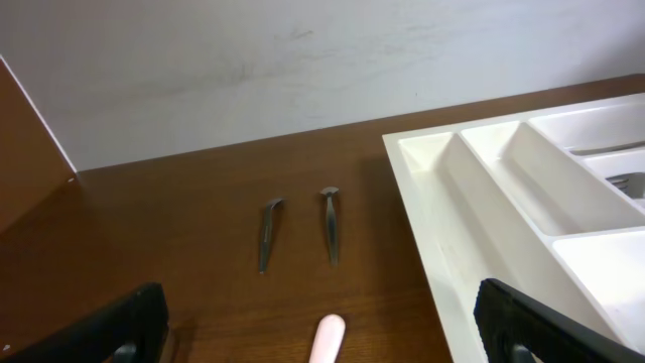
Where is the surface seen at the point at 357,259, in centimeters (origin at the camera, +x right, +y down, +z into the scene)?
(3.3, 7.7, 32.6)

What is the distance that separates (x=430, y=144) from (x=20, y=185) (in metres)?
0.67

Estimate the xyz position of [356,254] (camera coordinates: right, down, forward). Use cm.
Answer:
(3.3, 7.3, 33.2)

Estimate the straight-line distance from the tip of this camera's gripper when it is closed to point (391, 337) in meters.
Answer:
0.19

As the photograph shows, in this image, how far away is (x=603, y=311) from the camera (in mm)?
184

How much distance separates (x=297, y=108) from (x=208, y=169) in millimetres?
193

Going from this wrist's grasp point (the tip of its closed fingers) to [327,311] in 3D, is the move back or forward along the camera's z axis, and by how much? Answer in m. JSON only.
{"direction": "forward", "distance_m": 0.187}

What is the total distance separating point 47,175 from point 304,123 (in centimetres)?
48.8

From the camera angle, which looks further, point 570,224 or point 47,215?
point 47,215

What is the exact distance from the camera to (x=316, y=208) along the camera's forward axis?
16.14 inches

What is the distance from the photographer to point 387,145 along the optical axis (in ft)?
1.37

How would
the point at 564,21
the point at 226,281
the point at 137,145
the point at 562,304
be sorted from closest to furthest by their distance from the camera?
the point at 562,304, the point at 226,281, the point at 564,21, the point at 137,145

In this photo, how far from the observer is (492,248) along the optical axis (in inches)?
12.03

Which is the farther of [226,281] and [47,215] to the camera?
[47,215]

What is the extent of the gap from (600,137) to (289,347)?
1.454 ft

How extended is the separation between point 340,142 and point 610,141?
36.3 cm

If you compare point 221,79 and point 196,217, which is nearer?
point 196,217

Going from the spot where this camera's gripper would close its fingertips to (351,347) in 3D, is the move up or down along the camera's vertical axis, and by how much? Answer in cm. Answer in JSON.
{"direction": "down", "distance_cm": 9.3}

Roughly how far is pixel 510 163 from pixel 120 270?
492mm

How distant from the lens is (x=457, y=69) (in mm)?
565

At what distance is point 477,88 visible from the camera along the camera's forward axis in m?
0.58

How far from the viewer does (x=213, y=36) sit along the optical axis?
540 millimetres

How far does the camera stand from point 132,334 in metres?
0.08

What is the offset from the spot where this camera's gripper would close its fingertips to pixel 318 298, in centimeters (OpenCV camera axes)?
(-0.4, 7.1, 19.9)

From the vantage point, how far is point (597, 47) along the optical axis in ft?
1.79

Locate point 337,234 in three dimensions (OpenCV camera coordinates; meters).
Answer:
(0.015, 0.057, 0.362)

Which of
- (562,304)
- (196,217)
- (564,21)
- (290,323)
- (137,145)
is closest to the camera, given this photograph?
(562,304)
